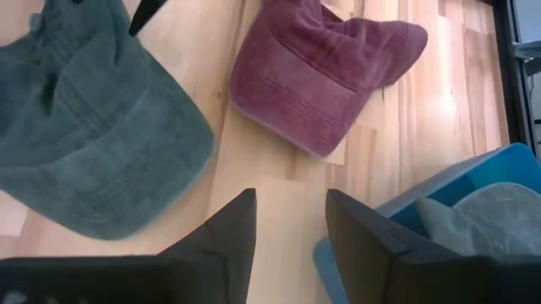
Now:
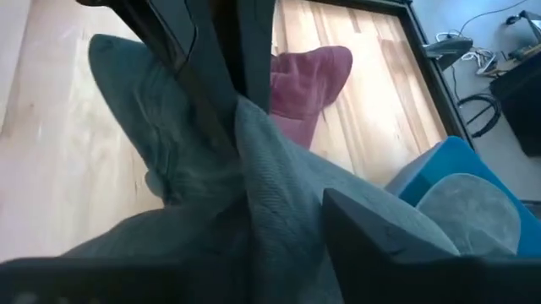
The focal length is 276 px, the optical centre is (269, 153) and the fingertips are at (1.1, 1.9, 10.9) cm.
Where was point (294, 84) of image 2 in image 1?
[357, 51]
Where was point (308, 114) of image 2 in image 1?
[361, 87]
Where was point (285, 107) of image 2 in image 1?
[340, 72]
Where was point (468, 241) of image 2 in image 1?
[507, 246]
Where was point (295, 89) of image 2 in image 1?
[357, 55]
